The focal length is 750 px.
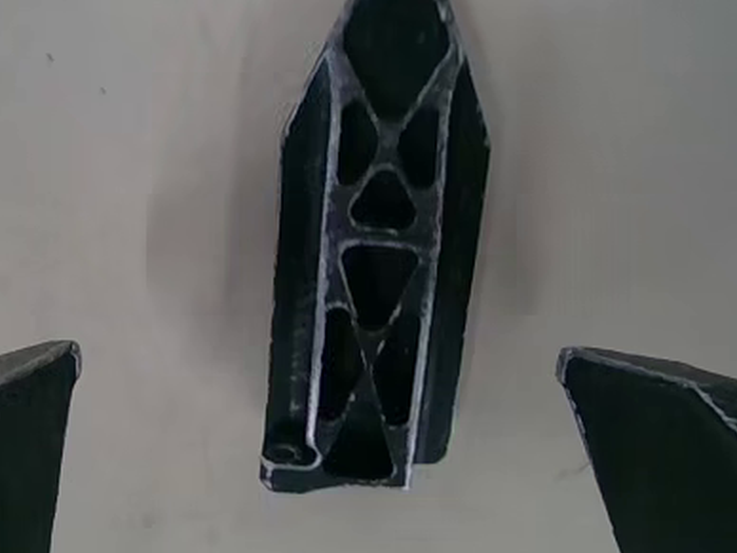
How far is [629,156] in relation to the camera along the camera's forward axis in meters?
0.108

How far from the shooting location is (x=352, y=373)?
0.095 metres

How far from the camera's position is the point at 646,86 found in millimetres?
105

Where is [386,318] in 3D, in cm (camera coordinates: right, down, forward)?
(0.2, 0.5, 9.5)

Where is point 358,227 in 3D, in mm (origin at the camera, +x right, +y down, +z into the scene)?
(-1, -6, 93)

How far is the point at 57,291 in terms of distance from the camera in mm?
120

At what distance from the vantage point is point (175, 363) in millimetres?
122

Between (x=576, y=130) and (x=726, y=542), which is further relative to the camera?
(x=576, y=130)

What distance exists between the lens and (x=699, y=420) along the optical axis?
0.079 meters

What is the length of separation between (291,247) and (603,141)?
0.046 metres

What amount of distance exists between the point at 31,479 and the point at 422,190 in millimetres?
57

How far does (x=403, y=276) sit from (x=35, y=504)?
0.168ft

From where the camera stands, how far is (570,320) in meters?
0.114

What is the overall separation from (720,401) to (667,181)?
4.0 centimetres

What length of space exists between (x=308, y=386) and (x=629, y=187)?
0.175 feet

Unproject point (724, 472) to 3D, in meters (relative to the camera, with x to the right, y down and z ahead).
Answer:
(0.034, 0.019, 0.075)

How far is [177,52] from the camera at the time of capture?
0.107 metres

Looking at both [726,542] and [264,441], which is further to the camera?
[264,441]

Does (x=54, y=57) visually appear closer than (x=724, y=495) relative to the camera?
No

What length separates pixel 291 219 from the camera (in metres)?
0.097
